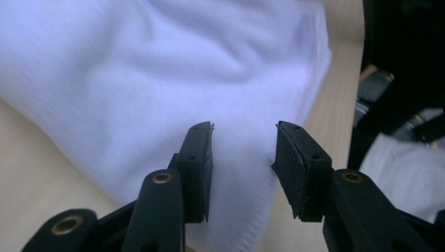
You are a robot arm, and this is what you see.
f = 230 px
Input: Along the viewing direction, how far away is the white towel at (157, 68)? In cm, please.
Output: Approx. 16.1 cm
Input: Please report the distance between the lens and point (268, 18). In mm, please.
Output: Approx. 203 mm
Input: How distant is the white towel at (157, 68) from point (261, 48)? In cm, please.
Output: Approx. 9.1 cm
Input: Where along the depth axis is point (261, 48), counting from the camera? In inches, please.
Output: Approx. 7.7 in
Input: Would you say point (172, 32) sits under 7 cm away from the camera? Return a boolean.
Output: False
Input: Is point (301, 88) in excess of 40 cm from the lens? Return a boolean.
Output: False
